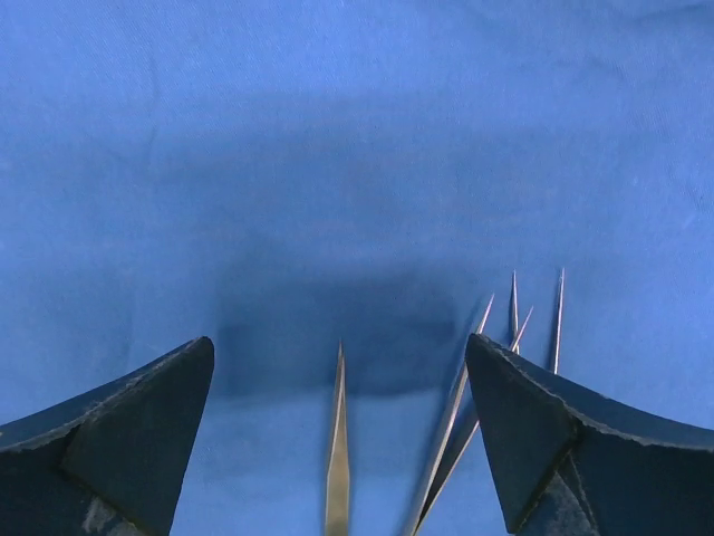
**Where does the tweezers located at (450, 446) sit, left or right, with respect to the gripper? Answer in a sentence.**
To line up with the tweezers located at (450, 446), the gripper must shift right.

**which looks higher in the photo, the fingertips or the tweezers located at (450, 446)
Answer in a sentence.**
In the photo, the fingertips appear higher than the tweezers located at (450, 446).

